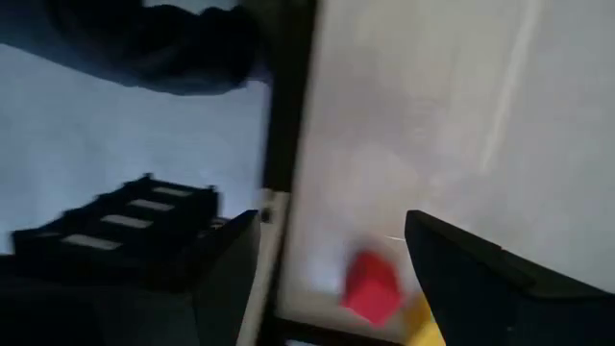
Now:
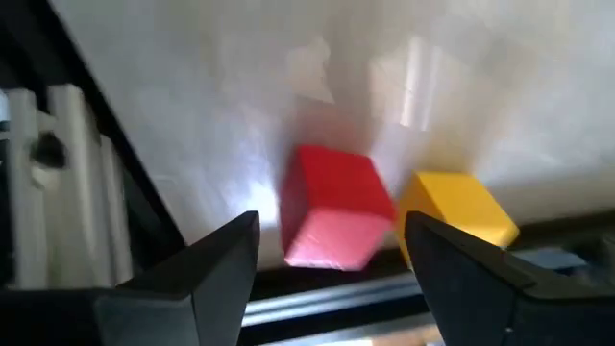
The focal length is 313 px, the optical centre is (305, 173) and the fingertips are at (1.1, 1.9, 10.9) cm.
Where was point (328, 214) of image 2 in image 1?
[372, 283]
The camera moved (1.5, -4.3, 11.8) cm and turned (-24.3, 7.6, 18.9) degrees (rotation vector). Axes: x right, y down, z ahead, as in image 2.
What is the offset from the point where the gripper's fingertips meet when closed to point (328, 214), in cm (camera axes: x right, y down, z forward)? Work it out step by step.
In image 1: (372, 283)
Lens distortion: small
Corrected for the turn = (372, 283) rotated by (24.3, -7.6, -18.9) degrees = (336, 128)
Disparity in y = 128 − 214 = -86 px
Pixels from centre = 128 − 173 = -45 px
Depth = (focal length × move down − pixels from centre × move ahead) ÷ disparity = (313 × (-4.3) − (-45) × 11.8) ÷ (-86) = (-1345.9 − (-531)) ÷ (-86) = -814.9 ÷ (-86) = 9.5 cm
Right of the camera = (x − centre x) × depth ÷ focal length = (328 − 305) × 9.5 ÷ 313 = 0.7 cm
Down from the camera = (y − centre y) × depth ÷ focal length = (214 − 173) × 9.5 ÷ 313 = 1.2 cm
From the fingertips = (right, down, depth) − fingertips = (0.7, 1.2, 9.5) − (1.1, 1.9, 10.9) = (-0.4, -0.7, -1.4) cm
Would the fingertips close on that exact spot? maybe
